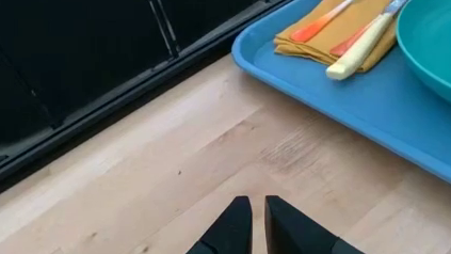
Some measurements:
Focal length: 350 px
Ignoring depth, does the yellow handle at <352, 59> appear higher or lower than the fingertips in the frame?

Higher

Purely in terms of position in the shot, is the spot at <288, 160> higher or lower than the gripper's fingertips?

Higher

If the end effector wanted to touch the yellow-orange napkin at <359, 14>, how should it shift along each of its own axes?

0.141 m to the right, 0.064 m up, 0.309 m forward

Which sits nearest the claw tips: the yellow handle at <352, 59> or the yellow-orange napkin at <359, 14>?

The yellow handle

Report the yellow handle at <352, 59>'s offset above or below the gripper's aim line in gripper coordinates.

0.023 m up

